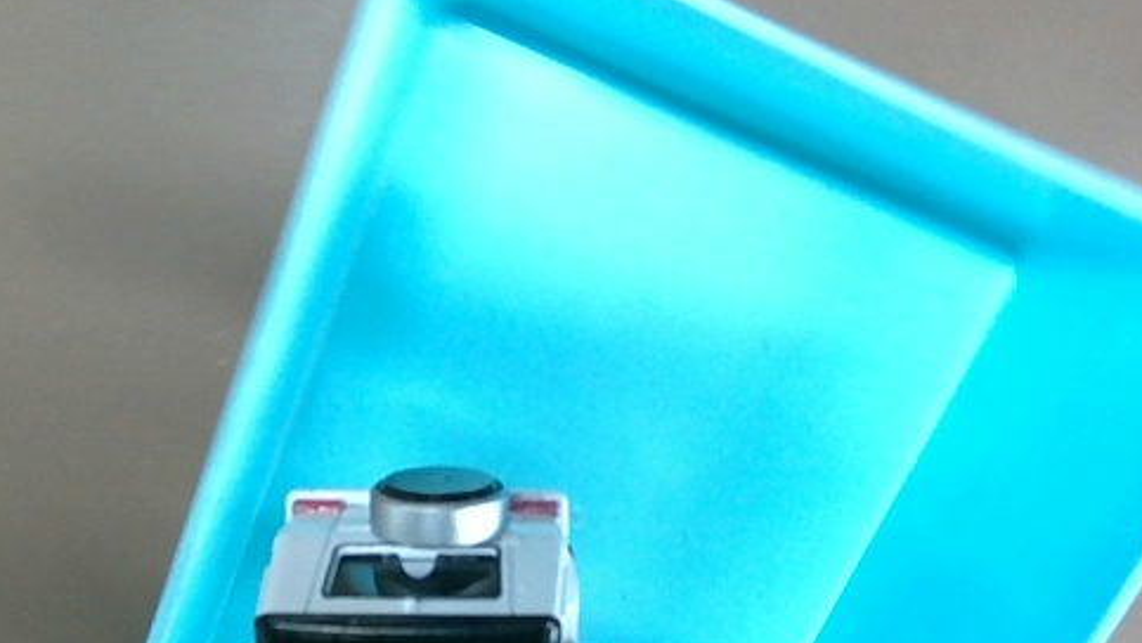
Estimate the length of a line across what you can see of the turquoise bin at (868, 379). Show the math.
Physical span ≈ 23.7 cm
Edge pixels: (260, 303), (1130, 595)
Apparent span = √((1130 - 260)² + (595 - 303)²) = 918 px
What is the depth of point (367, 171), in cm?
29.6
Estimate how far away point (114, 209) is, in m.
0.299
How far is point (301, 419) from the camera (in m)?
0.320
